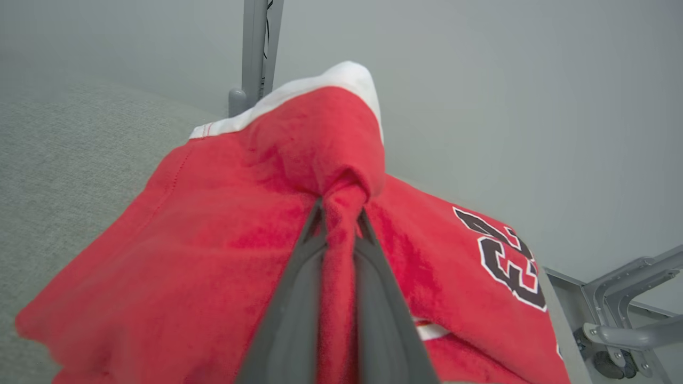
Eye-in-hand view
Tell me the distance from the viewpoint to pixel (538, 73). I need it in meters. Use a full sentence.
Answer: Pixel (538, 73) is at a depth of 0.425 m.
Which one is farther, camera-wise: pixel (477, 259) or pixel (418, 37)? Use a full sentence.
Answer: Between pixel (418, 37) and pixel (477, 259), the one that lies farther from the camera is pixel (418, 37).
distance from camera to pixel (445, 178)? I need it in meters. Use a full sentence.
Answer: From where the picture was taken, pixel (445, 178) is about 0.603 m away.
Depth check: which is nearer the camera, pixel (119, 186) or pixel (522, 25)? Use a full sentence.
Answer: Between pixel (119, 186) and pixel (522, 25), the one closer to the camera is pixel (119, 186).
